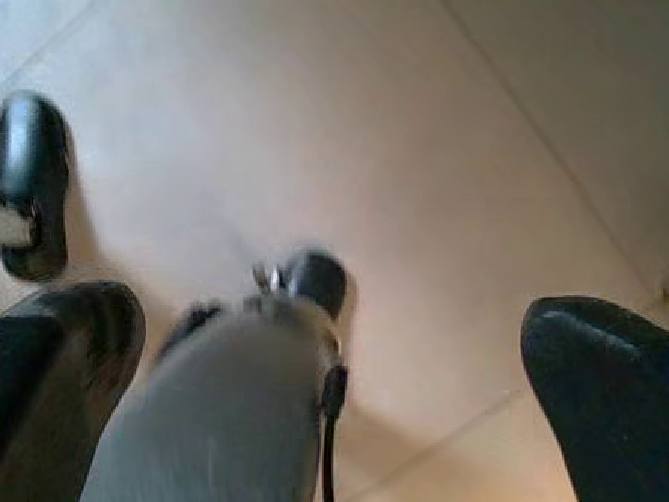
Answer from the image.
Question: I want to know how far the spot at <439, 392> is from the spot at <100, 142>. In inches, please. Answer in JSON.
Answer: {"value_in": 16.9}

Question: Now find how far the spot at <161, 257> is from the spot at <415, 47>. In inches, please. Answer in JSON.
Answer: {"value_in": 12.6}

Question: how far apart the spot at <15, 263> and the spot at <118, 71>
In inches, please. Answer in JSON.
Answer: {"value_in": 8.4}

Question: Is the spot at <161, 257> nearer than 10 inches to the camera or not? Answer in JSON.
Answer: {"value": false}

